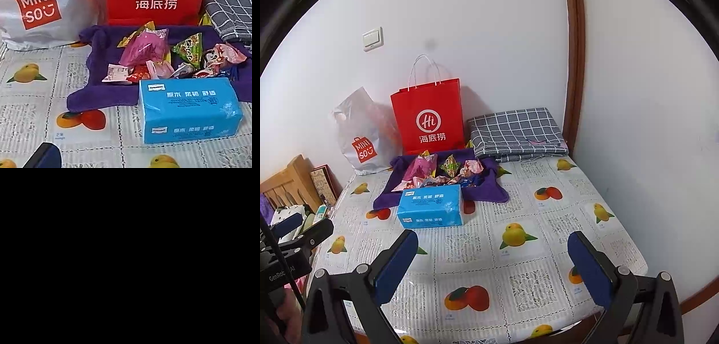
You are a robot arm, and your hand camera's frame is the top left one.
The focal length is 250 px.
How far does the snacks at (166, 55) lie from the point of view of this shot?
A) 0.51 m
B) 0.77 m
A)
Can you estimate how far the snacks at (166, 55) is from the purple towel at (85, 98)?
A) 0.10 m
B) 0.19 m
B)
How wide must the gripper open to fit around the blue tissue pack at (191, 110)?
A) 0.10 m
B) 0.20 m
A)
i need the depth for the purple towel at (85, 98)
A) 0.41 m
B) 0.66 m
A)
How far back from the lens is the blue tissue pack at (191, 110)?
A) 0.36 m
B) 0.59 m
A)
